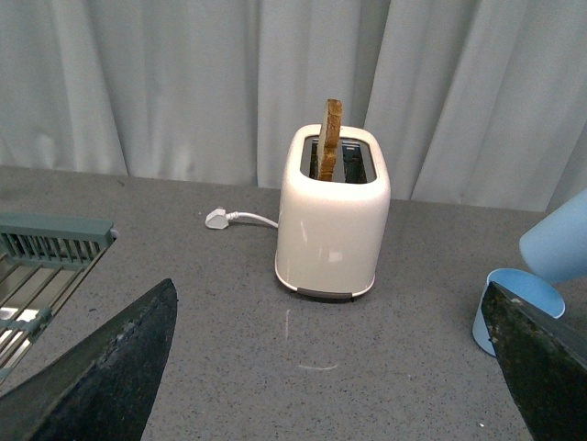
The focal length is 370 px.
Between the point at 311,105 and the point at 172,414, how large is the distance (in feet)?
1.658

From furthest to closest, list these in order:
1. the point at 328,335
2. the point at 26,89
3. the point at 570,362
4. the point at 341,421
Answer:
the point at 26,89 > the point at 328,335 > the point at 341,421 > the point at 570,362

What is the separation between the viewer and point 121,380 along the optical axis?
73mm

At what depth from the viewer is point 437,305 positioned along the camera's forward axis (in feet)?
1.613

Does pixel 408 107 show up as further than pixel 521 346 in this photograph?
Yes

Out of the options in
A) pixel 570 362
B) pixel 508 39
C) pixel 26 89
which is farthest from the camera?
pixel 26 89

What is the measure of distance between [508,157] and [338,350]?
1.624ft

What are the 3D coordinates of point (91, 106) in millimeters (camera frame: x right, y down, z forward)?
(-371, -220, 667)

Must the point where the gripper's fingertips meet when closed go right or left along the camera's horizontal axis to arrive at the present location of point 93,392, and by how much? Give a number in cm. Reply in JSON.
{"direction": "left", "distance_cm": 4.6}

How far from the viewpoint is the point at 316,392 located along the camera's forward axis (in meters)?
0.378

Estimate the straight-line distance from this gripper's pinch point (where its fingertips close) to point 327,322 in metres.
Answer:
0.371

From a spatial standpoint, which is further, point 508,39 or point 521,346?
point 508,39

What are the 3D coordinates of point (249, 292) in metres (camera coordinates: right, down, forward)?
(-0.058, 0.090, 0.493)

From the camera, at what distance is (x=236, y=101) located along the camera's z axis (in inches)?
25.61

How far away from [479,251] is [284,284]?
342mm

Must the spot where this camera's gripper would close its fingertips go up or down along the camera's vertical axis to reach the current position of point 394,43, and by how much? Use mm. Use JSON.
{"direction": "up", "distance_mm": 299}

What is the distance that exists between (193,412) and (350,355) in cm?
17.8

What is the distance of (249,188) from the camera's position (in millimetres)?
732

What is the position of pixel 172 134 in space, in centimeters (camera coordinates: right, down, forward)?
(-23.1, -17.5, 70.0)

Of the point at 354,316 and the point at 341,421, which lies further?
the point at 354,316

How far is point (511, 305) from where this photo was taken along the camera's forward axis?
0.288 ft

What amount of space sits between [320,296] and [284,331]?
0.067 meters

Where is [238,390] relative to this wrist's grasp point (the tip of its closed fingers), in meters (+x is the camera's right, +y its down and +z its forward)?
(-0.067, 0.151, 0.273)

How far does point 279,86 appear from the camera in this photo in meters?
0.621

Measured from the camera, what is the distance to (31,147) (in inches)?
28.98

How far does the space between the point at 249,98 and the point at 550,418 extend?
0.644 metres

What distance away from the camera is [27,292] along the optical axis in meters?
0.524
